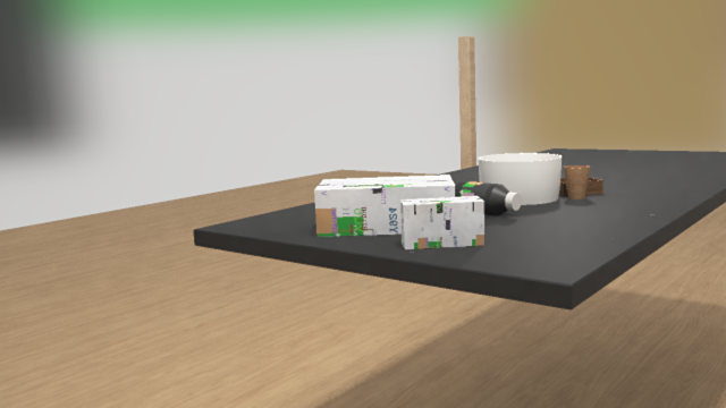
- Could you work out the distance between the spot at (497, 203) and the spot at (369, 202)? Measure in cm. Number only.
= 23.8
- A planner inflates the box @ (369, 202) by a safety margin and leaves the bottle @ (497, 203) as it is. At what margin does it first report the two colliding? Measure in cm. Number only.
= 3.5
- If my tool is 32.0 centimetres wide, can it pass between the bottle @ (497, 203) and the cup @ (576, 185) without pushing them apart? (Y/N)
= N
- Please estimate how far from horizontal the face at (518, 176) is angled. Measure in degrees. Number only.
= 88
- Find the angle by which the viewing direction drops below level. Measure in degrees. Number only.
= 9
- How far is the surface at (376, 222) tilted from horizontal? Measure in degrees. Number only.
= 90
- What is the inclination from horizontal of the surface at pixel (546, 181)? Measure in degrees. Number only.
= 86
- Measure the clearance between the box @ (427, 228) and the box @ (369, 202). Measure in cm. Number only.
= 5.4
